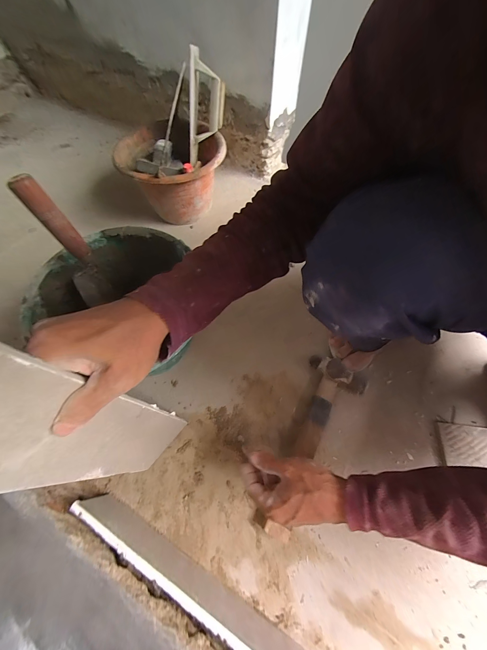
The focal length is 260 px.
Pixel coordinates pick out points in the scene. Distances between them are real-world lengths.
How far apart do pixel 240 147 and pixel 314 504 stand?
0.848 meters

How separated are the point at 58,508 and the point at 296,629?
35.5cm

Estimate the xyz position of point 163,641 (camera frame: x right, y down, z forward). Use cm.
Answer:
(-6.9, 27.4, 22.4)

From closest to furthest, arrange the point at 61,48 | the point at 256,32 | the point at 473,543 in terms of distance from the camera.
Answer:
the point at 473,543
the point at 256,32
the point at 61,48

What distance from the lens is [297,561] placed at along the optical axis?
0.381m

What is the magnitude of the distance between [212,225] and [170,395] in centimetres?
46.9

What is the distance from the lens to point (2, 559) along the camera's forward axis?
0.193 m

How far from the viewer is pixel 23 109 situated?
88.9cm

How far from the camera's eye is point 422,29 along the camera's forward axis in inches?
6.12

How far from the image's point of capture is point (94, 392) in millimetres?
186

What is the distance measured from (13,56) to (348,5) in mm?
949

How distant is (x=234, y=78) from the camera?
0.597 m

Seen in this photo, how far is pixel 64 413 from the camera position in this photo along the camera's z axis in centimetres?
19.0

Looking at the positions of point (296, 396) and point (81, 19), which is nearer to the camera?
point (296, 396)

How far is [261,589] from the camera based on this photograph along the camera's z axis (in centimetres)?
36.8

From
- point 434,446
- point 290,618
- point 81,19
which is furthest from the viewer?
point 81,19

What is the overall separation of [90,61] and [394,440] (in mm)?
1228

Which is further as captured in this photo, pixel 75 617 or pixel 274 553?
pixel 274 553

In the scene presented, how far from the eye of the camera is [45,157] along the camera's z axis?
0.772m

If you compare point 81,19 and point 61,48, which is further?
point 61,48

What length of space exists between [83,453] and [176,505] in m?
0.235

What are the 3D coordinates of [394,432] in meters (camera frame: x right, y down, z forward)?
(0.272, 0.193, 0.464)

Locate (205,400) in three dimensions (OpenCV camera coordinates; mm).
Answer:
(-73, 142, 491)
